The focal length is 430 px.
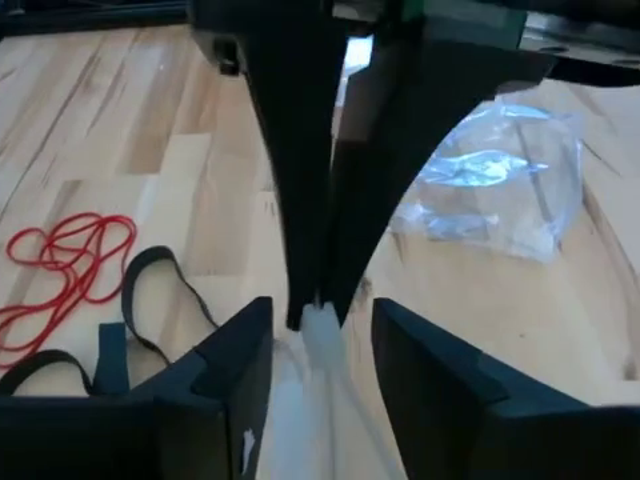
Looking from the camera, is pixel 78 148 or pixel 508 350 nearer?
pixel 508 350

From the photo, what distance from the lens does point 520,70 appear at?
0.091 meters

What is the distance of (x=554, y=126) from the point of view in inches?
15.68

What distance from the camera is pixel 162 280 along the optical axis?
30.3 centimetres

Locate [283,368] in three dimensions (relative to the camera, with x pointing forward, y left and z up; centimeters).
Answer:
(26.2, 2.3, -7.9)

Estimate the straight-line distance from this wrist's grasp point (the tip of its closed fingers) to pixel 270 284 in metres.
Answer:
0.194

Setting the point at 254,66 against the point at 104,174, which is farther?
the point at 104,174

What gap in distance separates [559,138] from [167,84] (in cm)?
39.0

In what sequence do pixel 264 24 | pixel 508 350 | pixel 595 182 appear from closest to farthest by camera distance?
pixel 264 24 < pixel 508 350 < pixel 595 182

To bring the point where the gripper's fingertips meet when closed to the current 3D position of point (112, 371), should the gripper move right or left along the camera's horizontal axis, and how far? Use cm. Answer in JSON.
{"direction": "left", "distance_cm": 12.2}

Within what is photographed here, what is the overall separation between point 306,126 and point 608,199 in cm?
33.3

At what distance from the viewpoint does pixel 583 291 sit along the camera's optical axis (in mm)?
293

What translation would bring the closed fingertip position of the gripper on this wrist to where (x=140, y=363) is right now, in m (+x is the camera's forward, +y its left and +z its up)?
(0.155, 0.115, -0.058)

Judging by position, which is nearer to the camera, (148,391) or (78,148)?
(148,391)

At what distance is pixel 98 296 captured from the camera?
0.972ft

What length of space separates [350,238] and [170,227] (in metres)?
0.263

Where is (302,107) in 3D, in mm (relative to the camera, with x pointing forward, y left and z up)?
(91, 4, 28)

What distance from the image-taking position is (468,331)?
27.6 cm

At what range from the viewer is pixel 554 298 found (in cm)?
29.1

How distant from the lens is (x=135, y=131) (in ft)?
1.357

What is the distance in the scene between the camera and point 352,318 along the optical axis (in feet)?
0.929

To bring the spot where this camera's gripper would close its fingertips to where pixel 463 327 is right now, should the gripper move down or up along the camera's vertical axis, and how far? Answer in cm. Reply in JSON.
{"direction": "down", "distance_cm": 3.5}

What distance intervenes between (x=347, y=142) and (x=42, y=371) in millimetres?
263

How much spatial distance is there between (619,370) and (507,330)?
0.061 meters

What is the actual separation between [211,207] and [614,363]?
0.951ft

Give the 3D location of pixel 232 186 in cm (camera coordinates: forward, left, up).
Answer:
(36.1, 7.5, 4.6)

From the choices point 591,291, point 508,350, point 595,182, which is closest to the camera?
point 508,350
